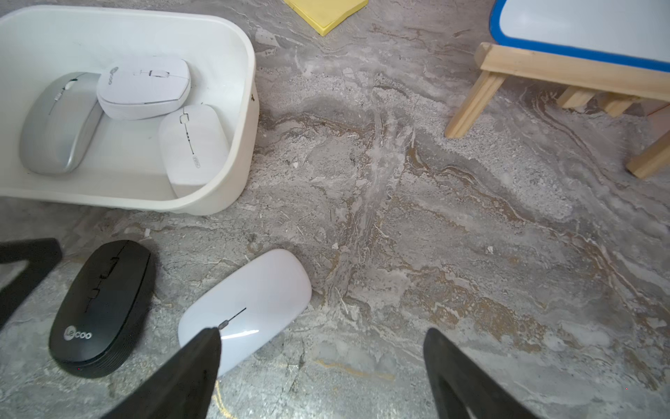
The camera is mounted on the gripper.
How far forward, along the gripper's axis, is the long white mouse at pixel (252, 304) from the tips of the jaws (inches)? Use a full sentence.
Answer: The remaining forward travel before the fingers are even with the long white mouse at pixel (252, 304) is 2.8 in.
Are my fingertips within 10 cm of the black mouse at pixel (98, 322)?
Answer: no
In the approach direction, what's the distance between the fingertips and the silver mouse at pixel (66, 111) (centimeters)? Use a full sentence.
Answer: Only counting the approach direction, the silver mouse at pixel (66, 111) is forward of the fingertip plane by 18.7 cm.
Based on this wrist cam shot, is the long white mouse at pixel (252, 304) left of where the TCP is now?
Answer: yes
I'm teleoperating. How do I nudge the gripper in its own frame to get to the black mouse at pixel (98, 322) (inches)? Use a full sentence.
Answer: In the end effector's own frame, reaching the black mouse at pixel (98, 322) takes a move of 6.7 in to the left, 2.5 in down and 2.3 in forward.
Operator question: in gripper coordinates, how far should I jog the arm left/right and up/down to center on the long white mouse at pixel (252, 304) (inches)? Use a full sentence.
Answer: The sideways and vertical offset from the gripper's axis to the long white mouse at pixel (252, 304) is 2.2 in to the left and 2.4 in down.
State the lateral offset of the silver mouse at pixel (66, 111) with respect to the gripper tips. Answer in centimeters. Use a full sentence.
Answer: Seen from the wrist camera, the silver mouse at pixel (66, 111) is offset from the fingertips by 26.1 cm to the left.
